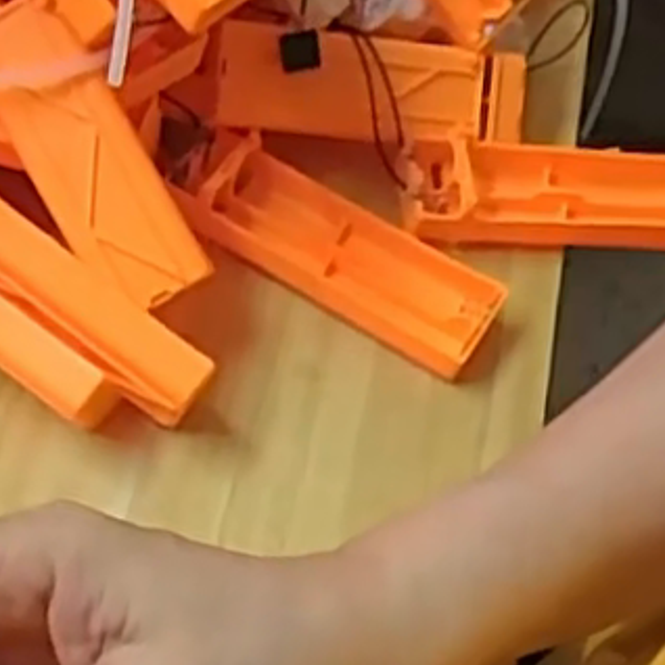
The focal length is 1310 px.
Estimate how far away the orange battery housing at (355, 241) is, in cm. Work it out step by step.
Edges: (184, 156), (483, 338)
Actual span ≈ 11.0 cm
Span in pixels = √((483 - 184)² + (338 - 156)²) = 350 px
Depth = focal length × actual span / span in pixels = 1310 × 11.0 / 350 = 41.2 cm
